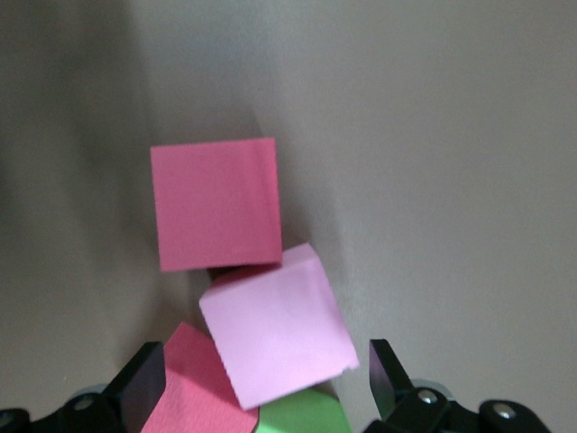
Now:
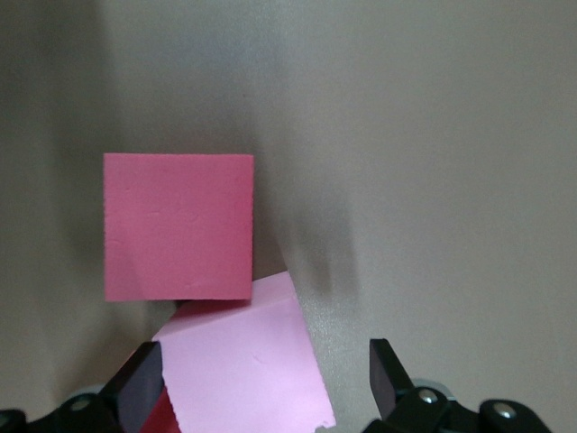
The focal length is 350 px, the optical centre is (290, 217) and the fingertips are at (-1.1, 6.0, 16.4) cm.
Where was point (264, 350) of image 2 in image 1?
[294, 305]
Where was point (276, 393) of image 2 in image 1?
[307, 341]
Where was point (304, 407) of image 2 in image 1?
[331, 352]
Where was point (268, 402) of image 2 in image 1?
[300, 348]
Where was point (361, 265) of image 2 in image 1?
[375, 234]
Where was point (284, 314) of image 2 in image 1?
[310, 272]
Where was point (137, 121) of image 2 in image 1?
[168, 120]
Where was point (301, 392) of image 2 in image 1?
[328, 339]
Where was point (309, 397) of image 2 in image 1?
[335, 343]
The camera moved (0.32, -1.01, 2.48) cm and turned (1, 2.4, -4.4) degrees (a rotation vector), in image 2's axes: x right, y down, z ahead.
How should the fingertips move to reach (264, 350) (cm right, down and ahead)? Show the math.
In image 1: (294, 305)
Lens distortion: small
With the camera's turn undone = (294, 305) rotated by (-1, -2.4, 4.4) degrees = (272, 311)
Shift in y = 311 − 350 = -39 px
Pixels from centre = 311 − 217 = 94 px
Depth = (focal length × move down − pixels from centre × move ahead) ÷ shift = (350 × (-1.01) − 94 × 2.48) ÷ (-39) = (-353.5 − 233.12) ÷ (-39) = -586.62 ÷ (-39) = 15.0 cm
Right of the camera = (x − centre x) × depth ÷ focal length = (264 − 290) × 15.0 ÷ 350 = -1.1 cm
Down from the camera = (y − centre y) × depth ÷ focal length = (350 − 217) × 15.0 ÷ 350 = 5.7 cm
From the fingertips = (right, down, depth) − fingertips = (-1.1, 5.7, 15.0) − (-1.1, 6.0, 16.4) = (0.0, -0.3, -1.4) cm
Would closing now pinch that exact spot? yes
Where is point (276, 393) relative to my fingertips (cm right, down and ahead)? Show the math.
In image 1: (307, 341)
Lens distortion: small
With the camera's turn undone = (307, 341) rotated by (-1, -2.4, 4.4) degrees = (283, 348)
Shift in y = 348 − 393 = -45 px
Pixels from centre = 348 − 217 = 131 px
Depth = (focal length × move down − pixels from centre × move ahead) ÷ shift = (350 × (-1.01) − 131 × 2.48) ÷ (-45) = (-353.5 − 324.88) ÷ (-45) = -678.38 ÷ (-45) = 15.1 cm
Right of the camera = (x − centre x) × depth ÷ focal length = (276 − 290) × 15.1 ÷ 350 = -0.6 cm
Down from the camera = (y − centre y) × depth ÷ focal length = (393 − 217) × 15.1 ÷ 350 = 7.6 cm
From the fingertips = (right, down, depth) − fingertips = (-0.6, 7.6, 15.1) − (-1.1, 6.0, 16.4) = (0.5, 1.6, -1.3) cm
Would closing now pinch that exact spot? maybe
